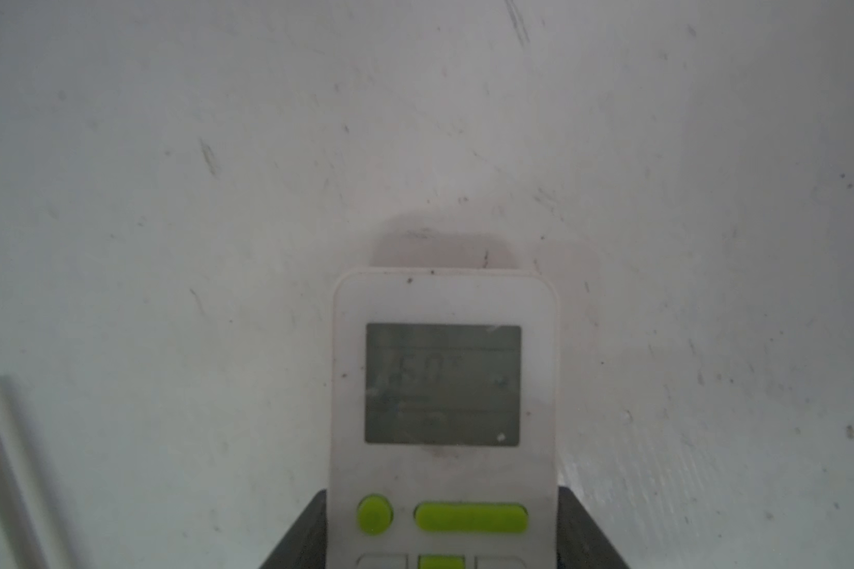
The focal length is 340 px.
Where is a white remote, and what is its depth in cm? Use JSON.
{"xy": [442, 382], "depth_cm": 7.8}
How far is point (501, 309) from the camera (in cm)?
7.9
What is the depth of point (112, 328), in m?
0.099
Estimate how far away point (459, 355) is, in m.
0.079
